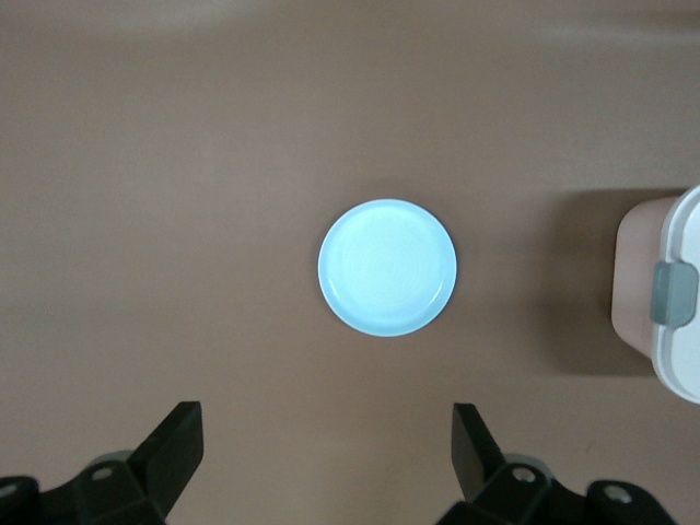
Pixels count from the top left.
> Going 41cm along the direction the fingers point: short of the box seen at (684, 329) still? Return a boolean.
False
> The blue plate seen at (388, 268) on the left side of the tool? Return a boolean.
False
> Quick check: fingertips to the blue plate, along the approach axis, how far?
Around 42.4cm to go.
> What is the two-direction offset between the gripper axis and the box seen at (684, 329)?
Move the gripper 34.5cm to the right and 2.4cm down.
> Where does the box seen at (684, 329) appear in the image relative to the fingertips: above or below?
In the image, the box seen at (684, 329) is above the fingertips.
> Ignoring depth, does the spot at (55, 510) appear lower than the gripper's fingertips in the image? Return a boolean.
True.
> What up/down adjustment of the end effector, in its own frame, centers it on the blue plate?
About 2.3cm up.
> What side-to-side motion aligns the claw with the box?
My estimate is 34.5cm to the right.
